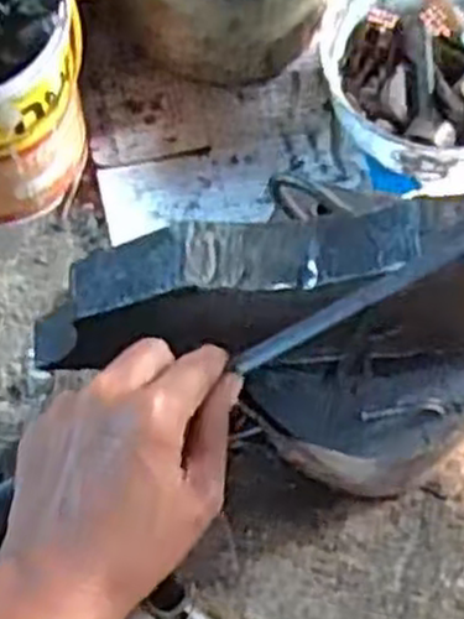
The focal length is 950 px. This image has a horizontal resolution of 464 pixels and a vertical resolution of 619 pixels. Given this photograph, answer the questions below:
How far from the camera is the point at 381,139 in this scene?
848 mm

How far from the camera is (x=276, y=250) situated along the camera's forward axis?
48.0 cm

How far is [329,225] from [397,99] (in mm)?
429

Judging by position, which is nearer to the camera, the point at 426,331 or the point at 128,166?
the point at 426,331

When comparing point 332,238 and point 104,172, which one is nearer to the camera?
point 332,238

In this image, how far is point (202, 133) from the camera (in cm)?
90.6

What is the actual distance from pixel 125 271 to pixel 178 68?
482 millimetres

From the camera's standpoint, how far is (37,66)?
723 mm

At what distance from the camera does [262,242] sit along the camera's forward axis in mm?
480

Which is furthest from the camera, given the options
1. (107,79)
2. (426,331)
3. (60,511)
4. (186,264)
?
(107,79)

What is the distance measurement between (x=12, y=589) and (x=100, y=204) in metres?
0.572

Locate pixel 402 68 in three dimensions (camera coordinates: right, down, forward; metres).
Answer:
(0.155, -0.219, 0.890)

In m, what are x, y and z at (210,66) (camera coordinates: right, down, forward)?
(-0.020, -0.226, 0.898)

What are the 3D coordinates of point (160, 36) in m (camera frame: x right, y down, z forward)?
(-0.066, -0.249, 0.882)

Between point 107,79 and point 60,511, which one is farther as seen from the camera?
point 107,79

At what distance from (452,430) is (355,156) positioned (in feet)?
1.225

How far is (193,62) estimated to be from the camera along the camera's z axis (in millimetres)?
898

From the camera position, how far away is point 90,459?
373mm

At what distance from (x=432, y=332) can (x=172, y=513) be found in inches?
10.93

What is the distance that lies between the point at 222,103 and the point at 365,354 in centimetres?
40.4

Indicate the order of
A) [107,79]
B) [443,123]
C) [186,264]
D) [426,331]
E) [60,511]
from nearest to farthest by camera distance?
[60,511], [186,264], [426,331], [443,123], [107,79]

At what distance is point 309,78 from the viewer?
3.101 feet

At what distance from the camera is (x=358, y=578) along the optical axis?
0.744 m
